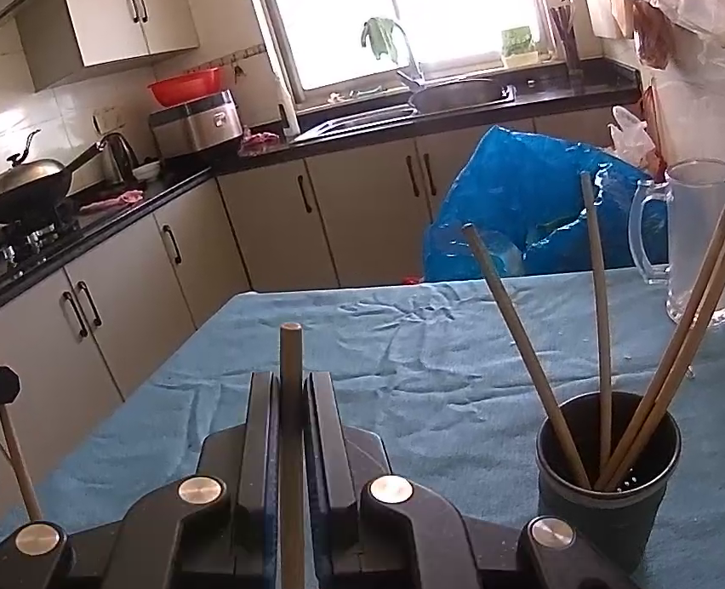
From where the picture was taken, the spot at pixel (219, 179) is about 1.77 metres away.
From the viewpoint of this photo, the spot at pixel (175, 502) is 0.07 metres away.
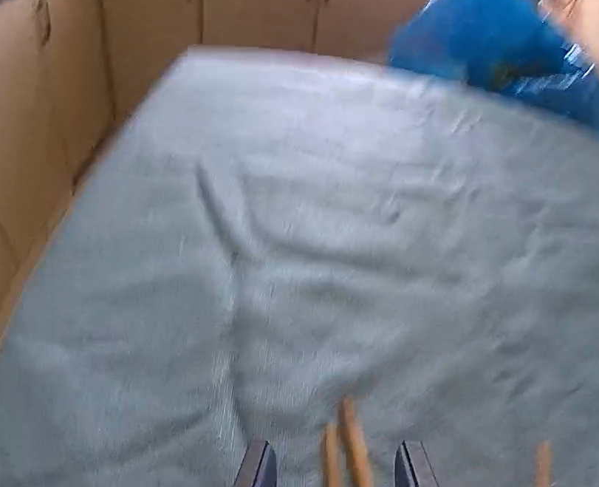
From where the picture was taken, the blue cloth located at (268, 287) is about 0.28 metres away.
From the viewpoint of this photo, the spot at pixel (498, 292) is 0.29 metres away.
